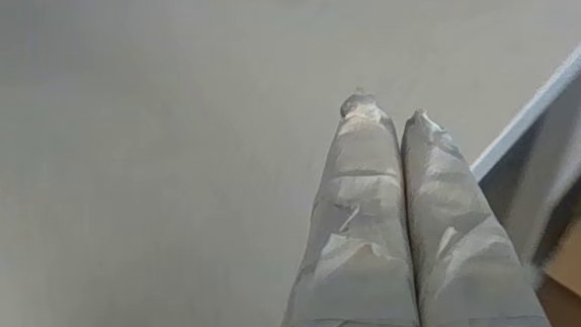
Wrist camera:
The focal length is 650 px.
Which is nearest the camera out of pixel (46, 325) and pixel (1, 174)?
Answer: pixel (46, 325)
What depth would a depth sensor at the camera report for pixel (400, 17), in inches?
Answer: 23.4
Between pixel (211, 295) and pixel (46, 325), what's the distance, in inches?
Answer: 4.4
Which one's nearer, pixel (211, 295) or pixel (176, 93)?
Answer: pixel (211, 295)
